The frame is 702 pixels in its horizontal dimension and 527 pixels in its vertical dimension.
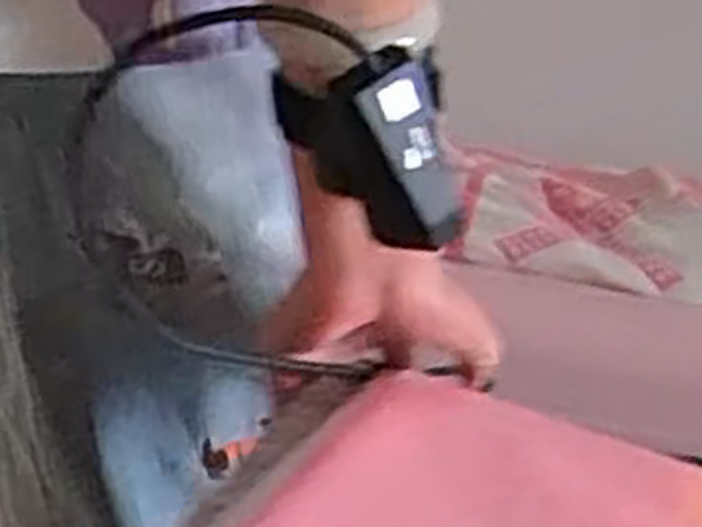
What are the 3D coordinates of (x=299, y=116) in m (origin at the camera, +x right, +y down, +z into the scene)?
(-0.019, -0.055, 0.517)

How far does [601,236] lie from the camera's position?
3.465ft

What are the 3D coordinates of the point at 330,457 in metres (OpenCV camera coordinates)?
(-0.008, 0.072, 0.506)

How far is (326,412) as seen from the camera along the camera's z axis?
55.4 centimetres

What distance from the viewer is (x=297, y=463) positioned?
507 mm

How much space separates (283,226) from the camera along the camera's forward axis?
622mm

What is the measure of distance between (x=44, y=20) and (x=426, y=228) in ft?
0.574

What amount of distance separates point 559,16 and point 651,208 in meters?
0.425

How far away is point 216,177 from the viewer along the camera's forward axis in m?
0.616

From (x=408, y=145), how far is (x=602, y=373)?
570 millimetres

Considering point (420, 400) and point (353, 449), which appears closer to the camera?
point (353, 449)

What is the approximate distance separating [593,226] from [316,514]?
2.108 feet

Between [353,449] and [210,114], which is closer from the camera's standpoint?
[353,449]

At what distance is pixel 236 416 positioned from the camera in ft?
2.360

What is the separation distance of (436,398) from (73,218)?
18.7 cm

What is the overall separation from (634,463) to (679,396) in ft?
1.444

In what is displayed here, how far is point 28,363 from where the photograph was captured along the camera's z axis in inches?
26.82

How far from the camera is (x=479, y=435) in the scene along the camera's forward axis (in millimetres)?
554

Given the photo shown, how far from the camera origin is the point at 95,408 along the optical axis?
705 mm

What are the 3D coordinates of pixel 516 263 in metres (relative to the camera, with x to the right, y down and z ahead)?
(0.127, 0.000, 1.036)
